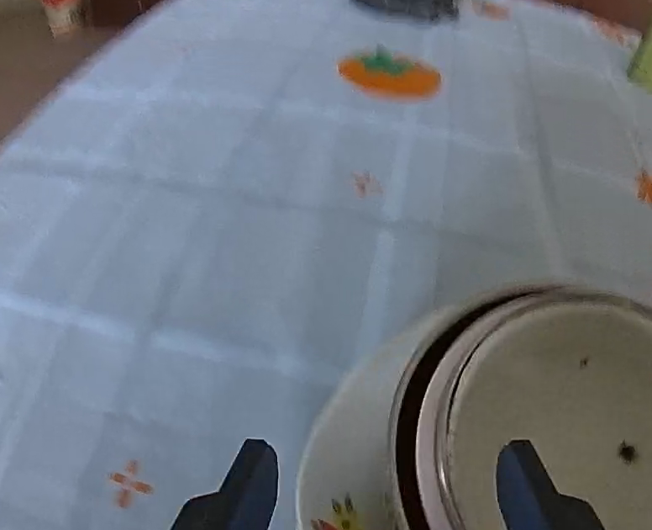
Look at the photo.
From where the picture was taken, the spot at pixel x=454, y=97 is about 16 in away.
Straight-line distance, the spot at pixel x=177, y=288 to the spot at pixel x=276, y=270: 2 in.
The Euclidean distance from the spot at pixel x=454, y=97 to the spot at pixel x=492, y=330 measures 12 in.
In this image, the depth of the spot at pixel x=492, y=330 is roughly 6 in.
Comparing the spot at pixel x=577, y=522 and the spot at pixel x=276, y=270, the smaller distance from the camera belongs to the spot at pixel x=577, y=522.
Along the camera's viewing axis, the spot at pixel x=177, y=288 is 10 in out.
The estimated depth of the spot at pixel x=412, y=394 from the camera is 5 in.
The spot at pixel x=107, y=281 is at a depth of 10 in.
